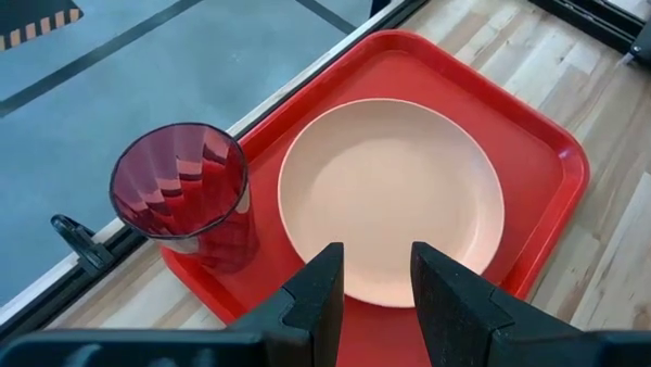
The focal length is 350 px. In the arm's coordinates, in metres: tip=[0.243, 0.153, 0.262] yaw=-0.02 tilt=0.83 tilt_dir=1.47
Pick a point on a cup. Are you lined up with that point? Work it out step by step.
Cup: at (179, 189)
Where the gripper would land, going straight down: (340, 344)
Error right in the picture: about -0.142 m
Error up in the picture: about 0.111 m
Picture right, in the arm's axes = (cos(yaw), sin(yaw)) = (cos(-0.02), sin(-0.02)) = (1.000, -0.020)
Picture up, in the arm's axes = (-sin(yaw), cos(yaw)) = (0.020, 1.000)
Move = error right * picture right + error up * picture up = -0.142 * (1.000, -0.020) + 0.111 * (0.020, 1.000) = (-0.140, 0.114) m
New position = tip + move = (0.243, 0.153) + (-0.140, 0.114) = (0.103, 0.267) m
Length of the move = sqrt((-0.140)^2 + 0.114^2) = 0.181 m
Lined up (within 0.02 m)? 0.181 >= 0.02, so no
